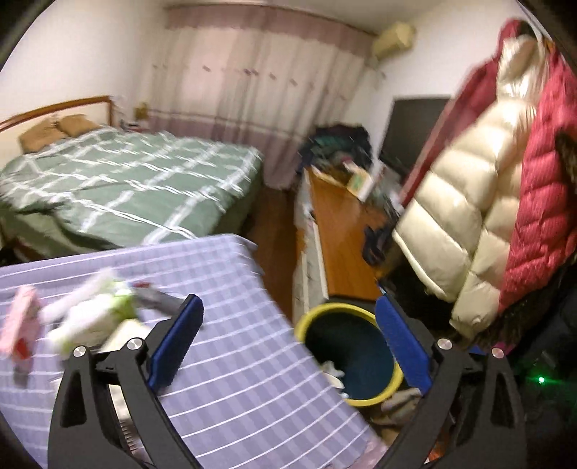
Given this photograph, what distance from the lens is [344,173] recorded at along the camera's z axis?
174.8 cm

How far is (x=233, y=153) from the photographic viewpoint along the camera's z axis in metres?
1.734

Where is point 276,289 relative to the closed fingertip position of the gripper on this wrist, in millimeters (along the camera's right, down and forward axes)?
(-66, 314, 1353)

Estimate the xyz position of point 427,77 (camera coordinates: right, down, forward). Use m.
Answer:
(1.127, -1.279, 1.135)

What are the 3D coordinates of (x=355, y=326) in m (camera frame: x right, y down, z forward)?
(0.159, 0.205, 0.468)

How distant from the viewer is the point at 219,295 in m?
0.338

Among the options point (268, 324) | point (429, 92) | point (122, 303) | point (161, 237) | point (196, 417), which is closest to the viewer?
point (196, 417)

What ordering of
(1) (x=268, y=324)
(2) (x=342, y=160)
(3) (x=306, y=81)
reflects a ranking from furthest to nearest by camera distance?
1. (3) (x=306, y=81)
2. (2) (x=342, y=160)
3. (1) (x=268, y=324)

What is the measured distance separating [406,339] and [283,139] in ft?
9.477

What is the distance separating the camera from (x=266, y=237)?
6.537 ft

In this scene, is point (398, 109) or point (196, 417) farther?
point (398, 109)

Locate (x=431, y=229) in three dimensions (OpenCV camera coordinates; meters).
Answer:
(0.349, -0.020, 0.451)

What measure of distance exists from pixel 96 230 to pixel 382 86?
111.94 inches

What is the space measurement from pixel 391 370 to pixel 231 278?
368 mm

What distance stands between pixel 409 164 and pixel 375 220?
419 millimetres

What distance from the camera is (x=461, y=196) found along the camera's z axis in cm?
36.0

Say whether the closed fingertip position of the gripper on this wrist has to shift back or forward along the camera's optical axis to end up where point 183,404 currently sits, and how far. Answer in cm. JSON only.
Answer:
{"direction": "forward", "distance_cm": 5.1}

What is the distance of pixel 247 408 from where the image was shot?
0.665 ft

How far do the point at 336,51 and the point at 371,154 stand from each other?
1.534m

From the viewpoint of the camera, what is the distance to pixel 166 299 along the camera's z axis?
271mm

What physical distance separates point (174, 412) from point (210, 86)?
3.145m

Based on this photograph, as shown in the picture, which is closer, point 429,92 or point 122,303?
point 122,303

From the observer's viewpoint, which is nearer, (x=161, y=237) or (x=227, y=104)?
(x=161, y=237)

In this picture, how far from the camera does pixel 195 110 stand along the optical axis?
7.960 feet

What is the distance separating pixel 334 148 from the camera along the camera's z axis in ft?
6.636

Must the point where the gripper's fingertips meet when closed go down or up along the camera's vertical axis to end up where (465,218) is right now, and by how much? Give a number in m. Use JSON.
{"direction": "up", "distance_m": 0.076}

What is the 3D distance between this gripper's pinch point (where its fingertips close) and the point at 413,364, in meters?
0.083
